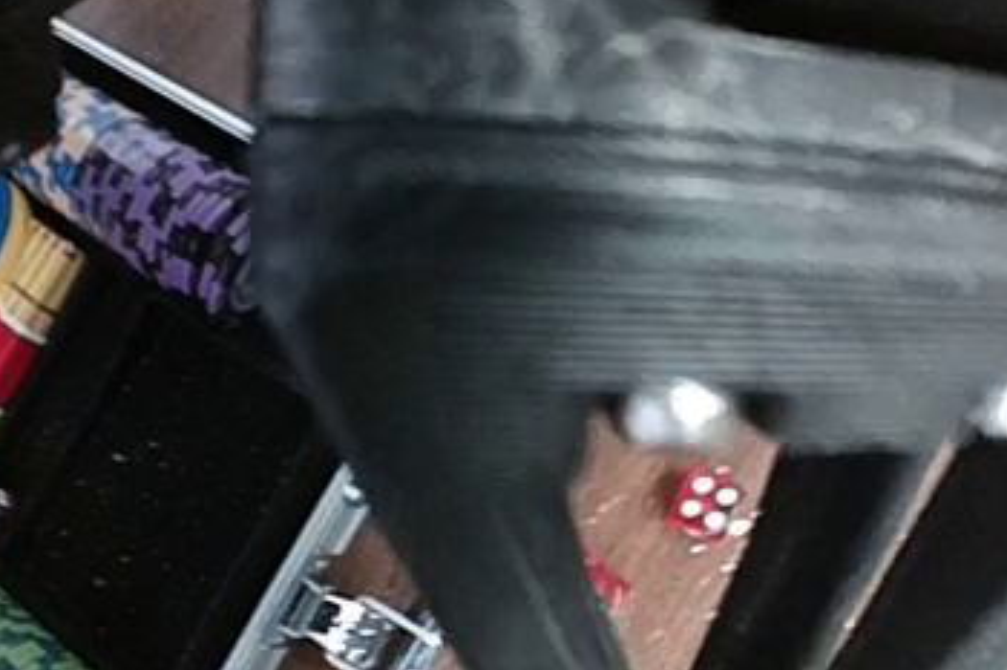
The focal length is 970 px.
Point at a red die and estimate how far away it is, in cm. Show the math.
Pixel: (706, 507)
Edge pixels: (672, 515), (741, 495)
Span in pixels = sqrt((741 - 672)^2 + (515 - 495)^2) = 72 px
Physical span: about 2.0 cm
Depth = focal length * physical span / span in pixels = 970 * 2.0 / 72 = 26.9 cm
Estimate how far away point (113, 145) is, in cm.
24.7
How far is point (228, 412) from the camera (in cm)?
26.5
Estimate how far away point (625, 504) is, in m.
0.263
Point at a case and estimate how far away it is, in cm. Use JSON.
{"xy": [188, 498], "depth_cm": 25.7}
